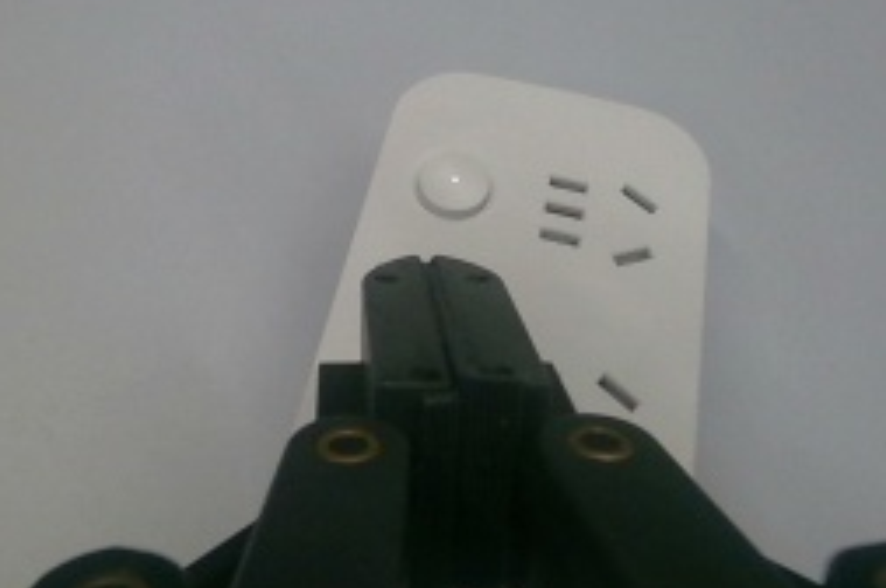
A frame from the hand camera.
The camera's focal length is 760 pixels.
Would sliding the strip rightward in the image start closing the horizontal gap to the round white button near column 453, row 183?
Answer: No
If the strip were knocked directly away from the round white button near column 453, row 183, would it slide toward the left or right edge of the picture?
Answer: Right
